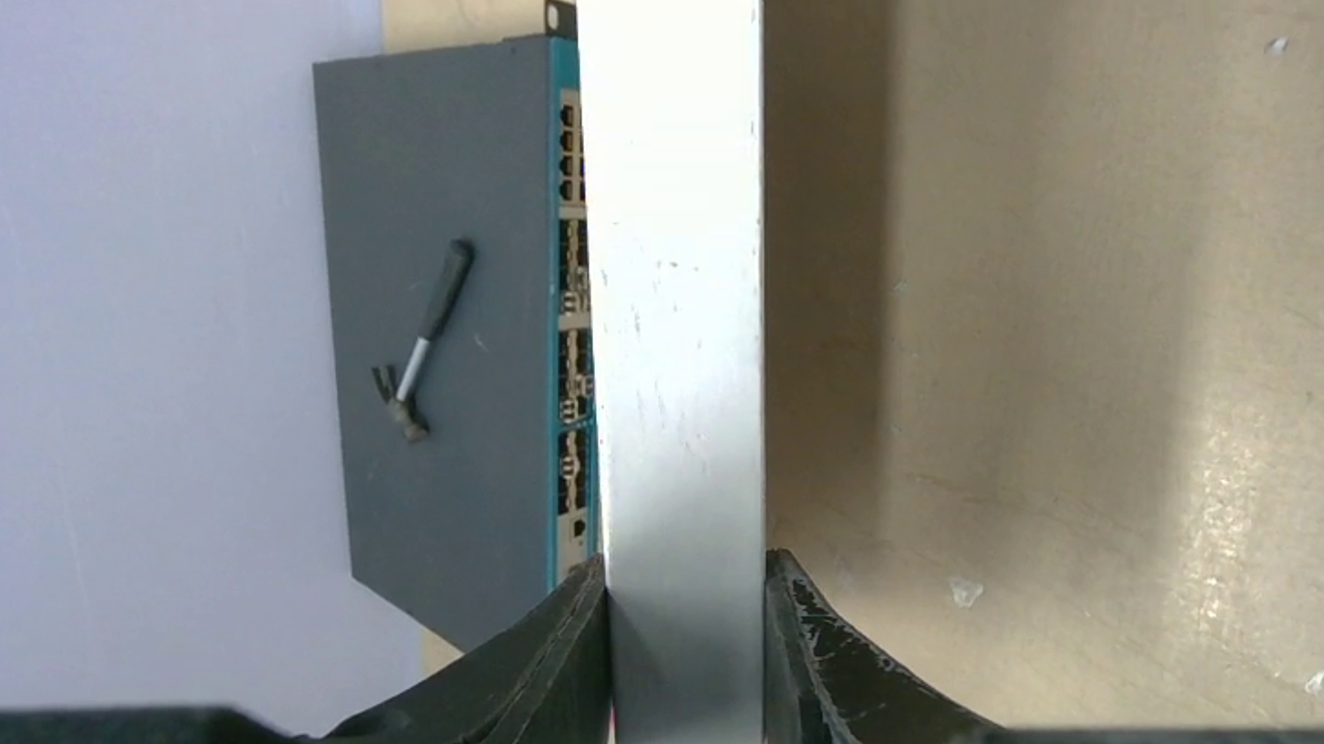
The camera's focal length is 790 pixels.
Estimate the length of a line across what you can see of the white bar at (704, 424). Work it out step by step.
Actual size ~ 2.5 cm
Edge pixels: (601, 426), (762, 423)
Size in the image = sqrt((762 - 601)**2 + (426 - 423)**2) = 161 px
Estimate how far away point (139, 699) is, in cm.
60.7
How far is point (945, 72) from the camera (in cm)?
34.3
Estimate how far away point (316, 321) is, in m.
0.648
